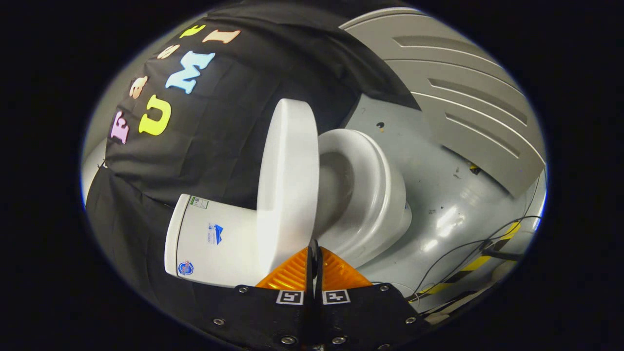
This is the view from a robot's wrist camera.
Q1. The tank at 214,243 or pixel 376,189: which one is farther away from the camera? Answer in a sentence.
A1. Comparing pixel 376,189 and the tank at 214,243, the more distant object is the tank at 214,243.

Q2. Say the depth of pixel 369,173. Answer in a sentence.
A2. From the viewpoint of this photo, pixel 369,173 is 24.6 cm away.

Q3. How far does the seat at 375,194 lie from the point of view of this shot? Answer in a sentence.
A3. The distance between the camera and the seat at 375,194 comes out to 22.5 cm.

